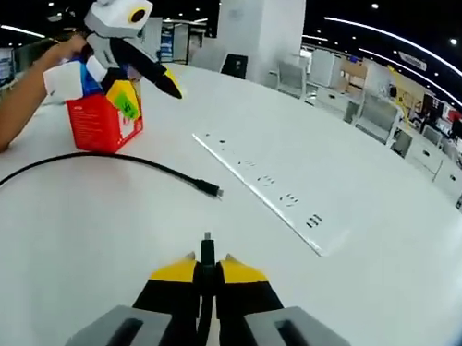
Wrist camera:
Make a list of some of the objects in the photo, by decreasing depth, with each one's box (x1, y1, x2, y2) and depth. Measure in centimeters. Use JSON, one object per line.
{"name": "white office chair", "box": [276, 60, 306, 99], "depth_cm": 200.4}
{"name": "white drawer cabinet", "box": [316, 88, 349, 113], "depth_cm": 168.4}
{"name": "white power strip", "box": [193, 128, 353, 256], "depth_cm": 26.3}
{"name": "red box", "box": [67, 94, 143, 153], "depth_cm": 24.3}

